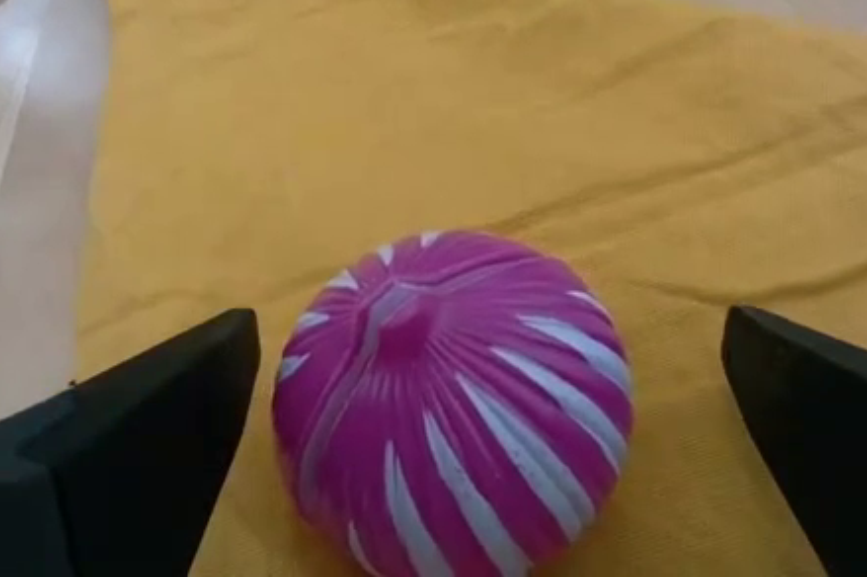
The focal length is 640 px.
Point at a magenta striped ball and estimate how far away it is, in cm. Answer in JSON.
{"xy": [455, 400], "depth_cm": 8.4}
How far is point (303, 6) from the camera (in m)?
0.210
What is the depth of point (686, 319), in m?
0.117
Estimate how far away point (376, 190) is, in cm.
15.3
